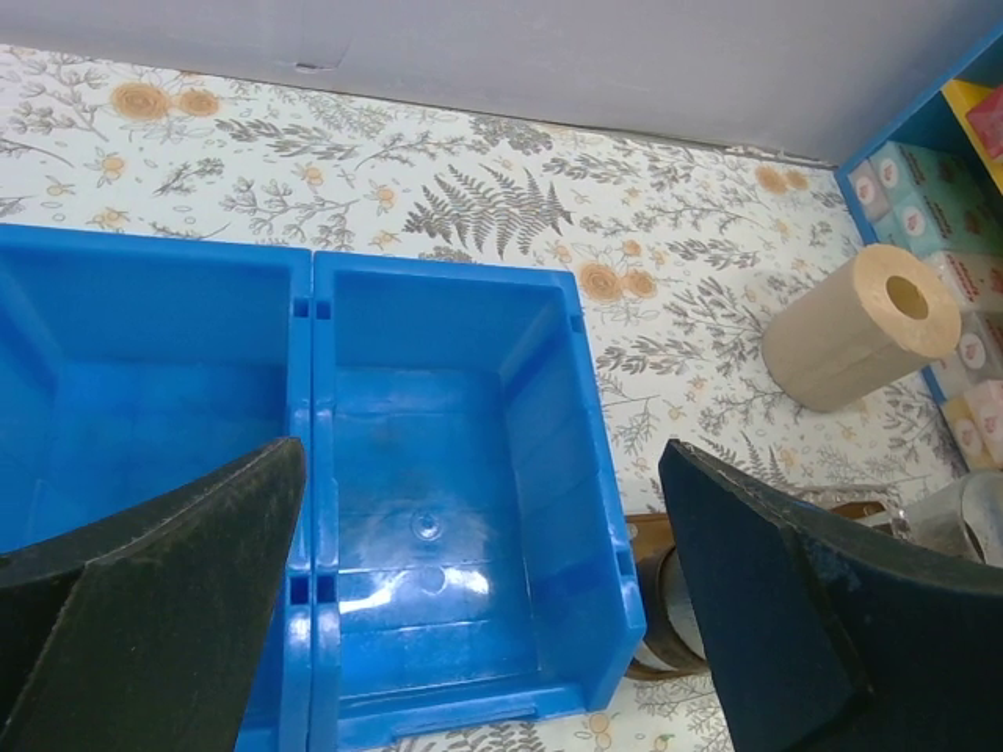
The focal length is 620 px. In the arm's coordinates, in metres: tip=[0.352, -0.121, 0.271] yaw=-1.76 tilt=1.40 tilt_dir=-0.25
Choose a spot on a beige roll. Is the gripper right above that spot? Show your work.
Beige roll: at (879, 320)
Spot straight below the gripper: (347, 613)
Offset right in the picture ≈ 0.350 m
Offset up in the picture ≈ 0.207 m
Picture right, in the arm's axes = (cos(yaw), sin(yaw)) = (cos(-1.76), sin(-1.76)) = (-0.188, -0.982)
Picture up, in the arm's axes = (-sin(yaw), cos(yaw)) = (0.982, -0.188)
Move = offset right × picture right + offset up × picture up = 0.350 × (-0.188, -0.982) + 0.207 × (0.982, -0.188) = (0.137, -0.383) m
Goal = tip + move = (0.352, -0.121) + (0.137, -0.383) = (0.489, -0.504) m
Distance to move = √(0.137² + (-0.383)²) = 0.407 m
Lined up (within 0.02 m)? 0.407 ≥ 0.02, so no
